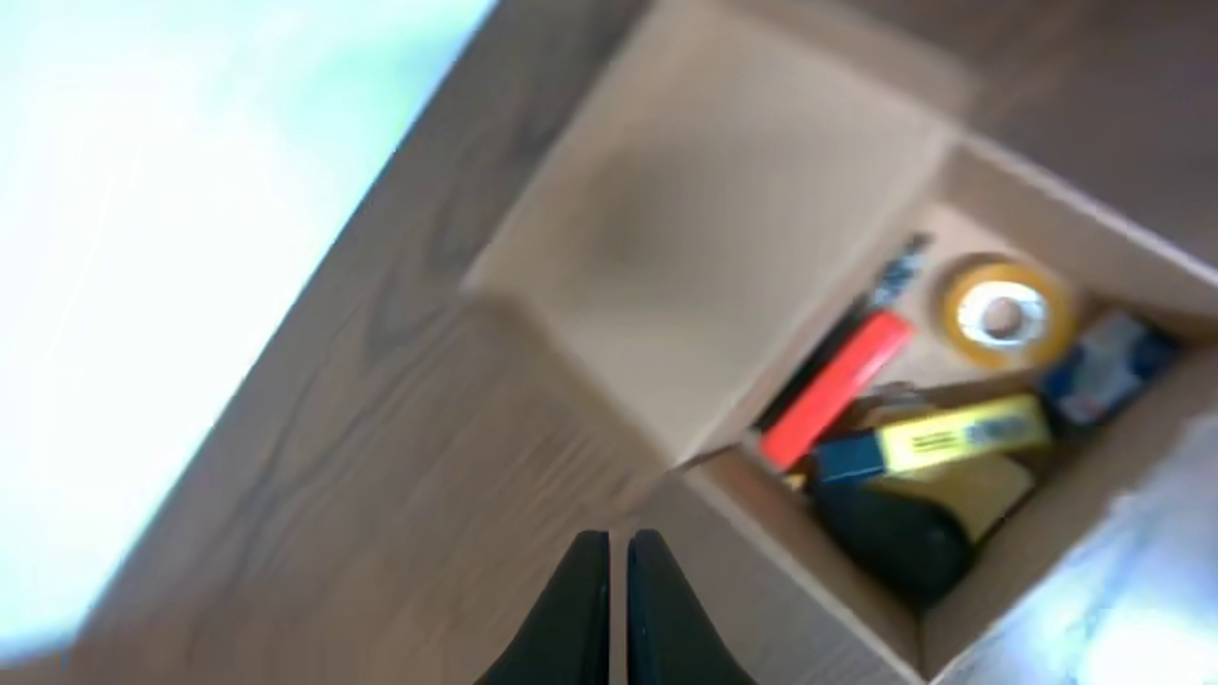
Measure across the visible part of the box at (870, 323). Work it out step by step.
Real size ≈ 28.4 cm
Opposite edges: (588, 98), (1106, 511)
Apparent size = sqrt((1106 - 588)^2 + (511 - 98)^2) = 662 px
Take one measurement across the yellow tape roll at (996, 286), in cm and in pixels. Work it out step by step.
Real size ≈ 5.4 cm
Opposite edges: (1007, 263), (1007, 368)
Apparent size = 368 - 263 = 105 px
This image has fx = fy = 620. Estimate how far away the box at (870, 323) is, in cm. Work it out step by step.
Distance = focal length * real size / apparent size = 620 * 28.4 / 662 = 26.6 cm
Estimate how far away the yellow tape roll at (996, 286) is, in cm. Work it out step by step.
Distance = focal length * real size / apparent size = 620 * 5.4 / 105 = 31.9 cm
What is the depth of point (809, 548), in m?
0.302
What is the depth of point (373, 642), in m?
0.497
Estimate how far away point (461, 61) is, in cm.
49.9
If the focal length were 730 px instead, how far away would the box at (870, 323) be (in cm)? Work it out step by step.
Distance = focal length * real size / apparent size = 730 * 28.4 / 662 = 31.3 cm
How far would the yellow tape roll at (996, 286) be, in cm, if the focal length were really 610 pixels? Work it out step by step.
Distance = focal length * real size / apparent size = 610 * 5.4 / 105 = 31.4 cm
